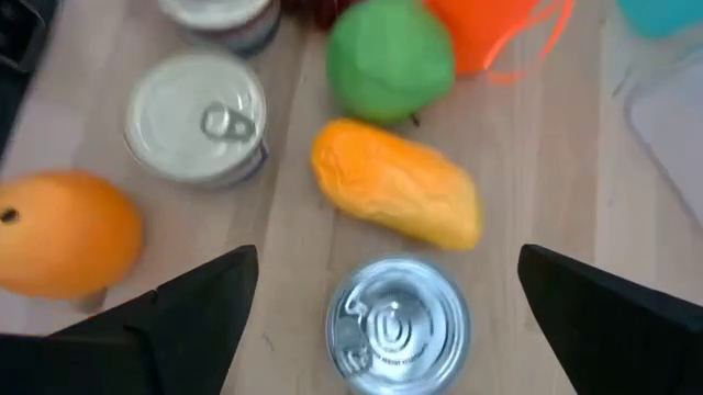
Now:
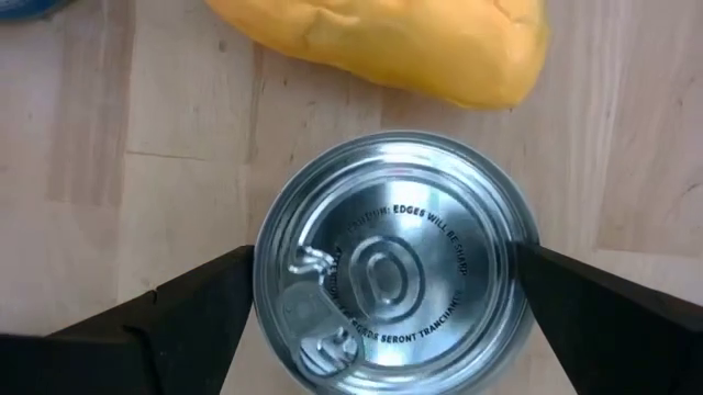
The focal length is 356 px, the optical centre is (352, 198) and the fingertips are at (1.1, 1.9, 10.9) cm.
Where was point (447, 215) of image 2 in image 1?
[424, 298]
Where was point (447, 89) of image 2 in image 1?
[434, 240]
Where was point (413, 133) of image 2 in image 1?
[410, 257]
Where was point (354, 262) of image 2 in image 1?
[376, 316]
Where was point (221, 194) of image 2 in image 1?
[311, 284]
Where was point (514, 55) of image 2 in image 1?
[465, 229]
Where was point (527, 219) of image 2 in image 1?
[466, 307]
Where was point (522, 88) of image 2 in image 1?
[472, 242]
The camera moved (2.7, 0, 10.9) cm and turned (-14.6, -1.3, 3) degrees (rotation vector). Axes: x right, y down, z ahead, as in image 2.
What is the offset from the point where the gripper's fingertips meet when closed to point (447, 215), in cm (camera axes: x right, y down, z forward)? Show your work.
In image 1: (424, 298)
Lens distortion: small, but the parallax is too slight for a reliable depth
Depth ≈ 10.2 cm
Right of the camera = (x - centre x) · depth / focal length = (447 - 352) · 10.2 / 356 = 2.7 cm
Down from the camera = (y - centre y) · depth / focal length = (215 - 198) · 10.2 / 356 = 0.5 cm
From the fingertips = (right, down, depth) - fingertips = (2.7, 0.5, 10.2) - (1.1, 1.9, 10.9) = (1.6, -1.4, -0.7) cm
If I closed now, would that point be between the fingertips? maybe
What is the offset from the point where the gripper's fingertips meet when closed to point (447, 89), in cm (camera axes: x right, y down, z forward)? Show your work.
In image 1: (434, 240)
Lens distortion: small
Without the rotation = (434, 240) rotated by (14.6, 1.3, -3) degrees = (443, 144)
Parallax in y = 144 - 89 = 55 px
Pixels from centre = 144 - 198 = -54 px
Depth = (focal length · move down - pixels from centre · move ahead) / parallax = (356 · 0 - (-54) · 10.9) / 55 = (0 - (-588.6)) / 55 = 588.6 / 55 = 10.7 cm
Right of the camera = (x - centre x) · depth / focal length = (447 - 352) · 10.7 / 356 = 2.9 cm
Down from the camera = (y - centre y) · depth / focal length = (89 - 198) · 10.7 / 356 = -3.3 cm
From the fingertips = (right, down, depth) - fingertips = (2.9, -3.3, 10.7) - (1.1, 1.9, 10.9) = (1.8, -5.2, -0.2) cm
If I closed now, would that point be between the fingertips? no
